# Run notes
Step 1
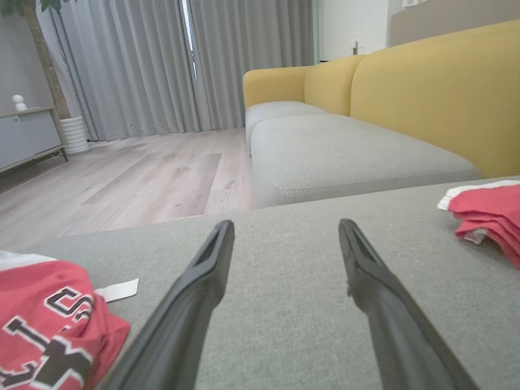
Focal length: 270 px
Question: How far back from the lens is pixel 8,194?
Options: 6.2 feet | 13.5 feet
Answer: 6.2 feet

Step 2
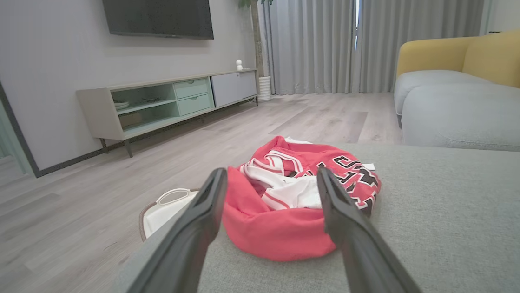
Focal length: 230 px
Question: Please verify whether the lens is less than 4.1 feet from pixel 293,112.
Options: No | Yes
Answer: No

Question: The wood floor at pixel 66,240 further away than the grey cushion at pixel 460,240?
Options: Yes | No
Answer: Yes

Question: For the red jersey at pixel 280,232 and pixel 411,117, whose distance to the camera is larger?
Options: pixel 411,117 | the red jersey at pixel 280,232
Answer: pixel 411,117

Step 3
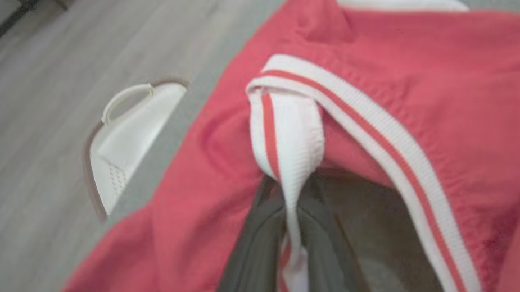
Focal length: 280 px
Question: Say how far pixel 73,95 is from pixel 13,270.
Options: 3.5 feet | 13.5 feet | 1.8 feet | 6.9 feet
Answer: 1.8 feet

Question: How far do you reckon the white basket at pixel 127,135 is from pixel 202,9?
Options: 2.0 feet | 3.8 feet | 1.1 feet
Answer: 2.0 feet

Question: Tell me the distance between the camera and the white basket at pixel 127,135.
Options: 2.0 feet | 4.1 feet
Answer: 2.0 feet

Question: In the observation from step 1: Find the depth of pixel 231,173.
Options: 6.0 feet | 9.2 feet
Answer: 6.0 feet

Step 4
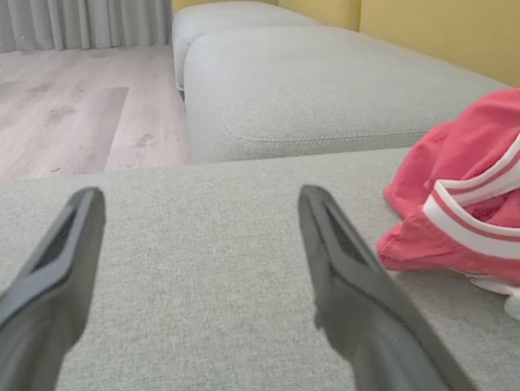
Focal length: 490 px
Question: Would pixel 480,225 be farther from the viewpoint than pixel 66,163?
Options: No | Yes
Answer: No

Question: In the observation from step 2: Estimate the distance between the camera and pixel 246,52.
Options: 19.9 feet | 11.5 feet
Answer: 11.5 feet

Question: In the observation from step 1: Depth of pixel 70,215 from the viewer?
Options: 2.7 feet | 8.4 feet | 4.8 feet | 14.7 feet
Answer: 4.8 feet

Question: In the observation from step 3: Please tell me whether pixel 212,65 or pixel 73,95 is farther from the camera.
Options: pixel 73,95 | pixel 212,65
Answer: pixel 73,95

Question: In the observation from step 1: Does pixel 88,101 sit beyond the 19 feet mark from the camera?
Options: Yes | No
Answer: No

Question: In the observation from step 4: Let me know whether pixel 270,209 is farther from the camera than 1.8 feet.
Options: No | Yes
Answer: No

